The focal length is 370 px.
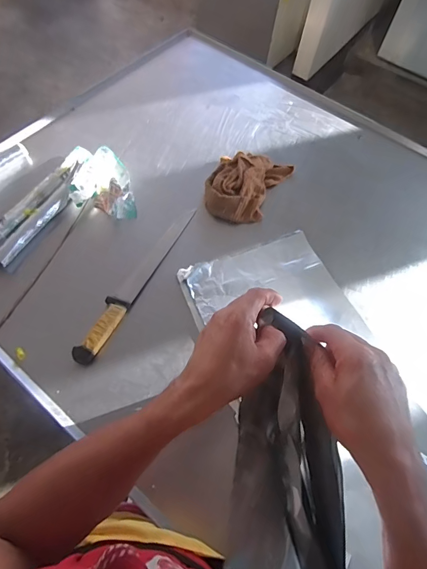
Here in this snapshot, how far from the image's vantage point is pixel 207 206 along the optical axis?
2.848 feet

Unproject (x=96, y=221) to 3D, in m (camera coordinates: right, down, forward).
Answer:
(-0.273, -0.148, 0.848)

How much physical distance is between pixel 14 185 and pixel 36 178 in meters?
0.054

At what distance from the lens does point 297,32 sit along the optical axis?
2100 millimetres

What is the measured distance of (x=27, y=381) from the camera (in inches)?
26.06

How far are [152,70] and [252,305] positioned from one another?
3.256 feet

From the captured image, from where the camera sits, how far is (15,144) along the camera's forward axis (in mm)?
879

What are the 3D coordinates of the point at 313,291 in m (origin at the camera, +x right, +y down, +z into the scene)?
(0.211, 0.013, 0.785)

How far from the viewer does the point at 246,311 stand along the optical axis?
374mm

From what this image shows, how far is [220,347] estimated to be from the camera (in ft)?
1.185

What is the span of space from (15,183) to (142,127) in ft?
1.189

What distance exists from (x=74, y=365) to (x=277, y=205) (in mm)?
582

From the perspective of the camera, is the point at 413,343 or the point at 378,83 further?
the point at 378,83

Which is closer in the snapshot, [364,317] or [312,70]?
[364,317]

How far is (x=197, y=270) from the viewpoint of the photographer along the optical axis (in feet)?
2.578

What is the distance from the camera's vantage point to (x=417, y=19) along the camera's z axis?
7.248 ft

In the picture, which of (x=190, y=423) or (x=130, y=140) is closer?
(x=190, y=423)

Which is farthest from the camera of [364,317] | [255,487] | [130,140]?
[130,140]

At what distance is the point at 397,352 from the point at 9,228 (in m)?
0.835

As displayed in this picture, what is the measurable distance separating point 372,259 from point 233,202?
0.341 m

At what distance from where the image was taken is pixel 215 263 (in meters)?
0.803

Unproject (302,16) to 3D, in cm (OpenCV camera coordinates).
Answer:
(49.8, -149.8, 202.9)

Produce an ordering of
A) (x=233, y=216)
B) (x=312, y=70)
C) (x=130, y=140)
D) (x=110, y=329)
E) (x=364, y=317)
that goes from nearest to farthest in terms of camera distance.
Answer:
(x=110, y=329) → (x=364, y=317) → (x=233, y=216) → (x=130, y=140) → (x=312, y=70)
